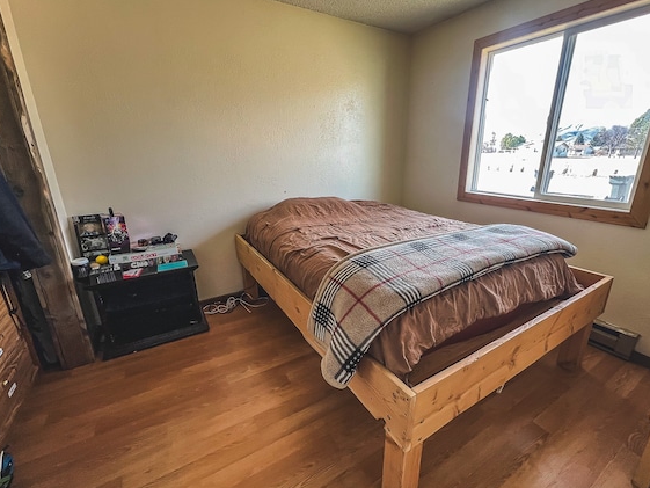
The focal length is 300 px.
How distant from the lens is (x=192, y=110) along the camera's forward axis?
2159mm

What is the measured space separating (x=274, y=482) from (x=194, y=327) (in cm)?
125

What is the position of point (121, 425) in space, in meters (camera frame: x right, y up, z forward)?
(-0.95, -0.85, 1.46)

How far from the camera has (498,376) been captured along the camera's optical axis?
44.5 inches

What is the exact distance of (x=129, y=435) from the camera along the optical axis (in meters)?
1.41

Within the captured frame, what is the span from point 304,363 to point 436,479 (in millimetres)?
886

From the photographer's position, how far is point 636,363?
173 cm

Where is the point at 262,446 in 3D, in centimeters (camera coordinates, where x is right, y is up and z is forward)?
(-27, -88, 132)

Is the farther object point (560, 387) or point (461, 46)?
point (461, 46)

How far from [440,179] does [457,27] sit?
4.16 ft

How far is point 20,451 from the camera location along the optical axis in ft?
4.42

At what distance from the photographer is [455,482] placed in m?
1.15

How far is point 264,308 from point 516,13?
290 cm

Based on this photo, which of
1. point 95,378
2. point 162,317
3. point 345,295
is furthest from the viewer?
point 162,317

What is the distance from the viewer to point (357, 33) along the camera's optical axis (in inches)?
104

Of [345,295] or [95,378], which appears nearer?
[345,295]

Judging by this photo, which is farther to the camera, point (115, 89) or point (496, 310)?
point (115, 89)

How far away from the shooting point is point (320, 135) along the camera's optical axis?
8.75ft

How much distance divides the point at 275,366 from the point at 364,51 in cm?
273

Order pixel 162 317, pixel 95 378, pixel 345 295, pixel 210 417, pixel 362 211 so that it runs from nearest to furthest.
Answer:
pixel 345 295
pixel 210 417
pixel 95 378
pixel 162 317
pixel 362 211

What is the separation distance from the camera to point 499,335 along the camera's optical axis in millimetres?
1240

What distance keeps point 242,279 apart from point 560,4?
3.01 meters

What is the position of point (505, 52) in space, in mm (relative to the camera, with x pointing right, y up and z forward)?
(1437, 1514, 2298)
